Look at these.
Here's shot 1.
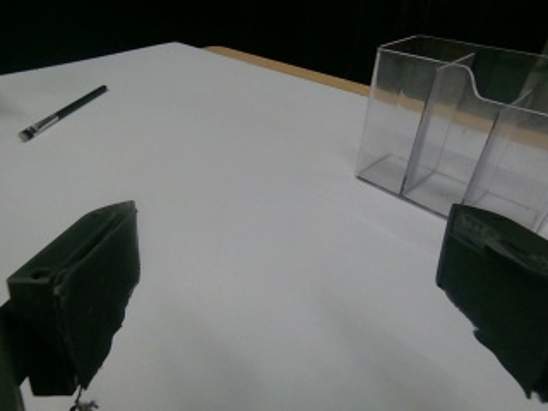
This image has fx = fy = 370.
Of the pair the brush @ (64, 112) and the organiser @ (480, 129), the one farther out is the brush.
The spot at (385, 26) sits 183.5 centimeters from the camera.
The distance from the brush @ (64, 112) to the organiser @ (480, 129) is 39.5 centimeters.
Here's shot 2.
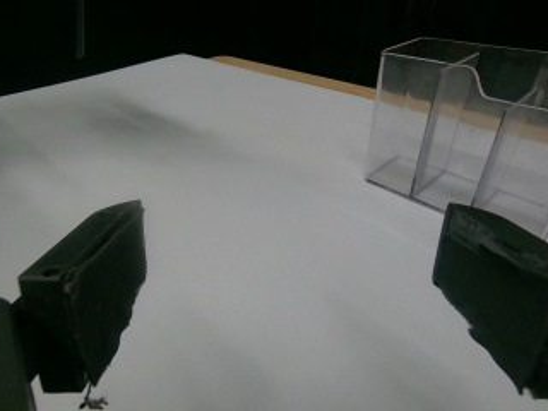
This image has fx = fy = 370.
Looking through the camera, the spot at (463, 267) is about 8.5 centimeters away.
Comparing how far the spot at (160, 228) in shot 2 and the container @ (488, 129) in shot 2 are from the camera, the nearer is the container @ (488, 129) in shot 2.
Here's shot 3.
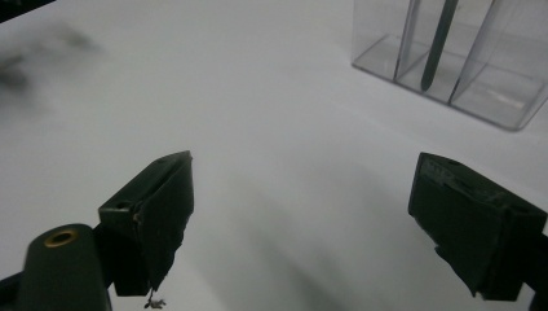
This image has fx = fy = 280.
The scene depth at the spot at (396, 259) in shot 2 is 23.5 centimeters.
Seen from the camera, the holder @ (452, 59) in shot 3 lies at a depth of 17.0 centimeters.
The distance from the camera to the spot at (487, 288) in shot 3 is 6.6 centimeters.
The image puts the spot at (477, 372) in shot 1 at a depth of 17.4 centimeters.
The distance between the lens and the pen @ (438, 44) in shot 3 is 17.1 centimeters.
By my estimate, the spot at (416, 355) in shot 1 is 18.0 centimeters from the camera.
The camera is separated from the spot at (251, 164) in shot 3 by 19.1 centimeters.
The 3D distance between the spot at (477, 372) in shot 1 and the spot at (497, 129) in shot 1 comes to 13.2 centimeters.
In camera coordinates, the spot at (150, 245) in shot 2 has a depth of 24.6 centimeters.
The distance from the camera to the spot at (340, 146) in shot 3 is 18.8 centimeters.
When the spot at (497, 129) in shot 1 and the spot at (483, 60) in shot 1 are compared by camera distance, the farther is the spot at (483, 60) in shot 1.
